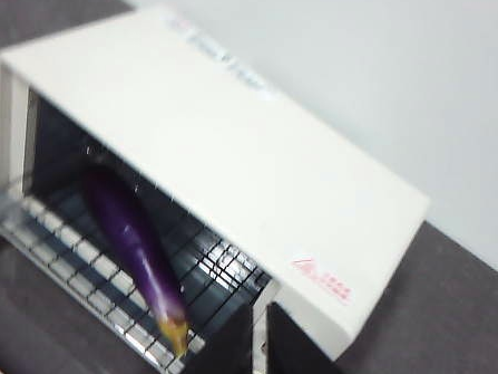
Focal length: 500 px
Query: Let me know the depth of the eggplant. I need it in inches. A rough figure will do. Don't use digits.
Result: Eighteen inches
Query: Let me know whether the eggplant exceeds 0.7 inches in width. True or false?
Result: True
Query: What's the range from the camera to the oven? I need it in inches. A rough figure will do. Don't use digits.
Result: Seventeen inches
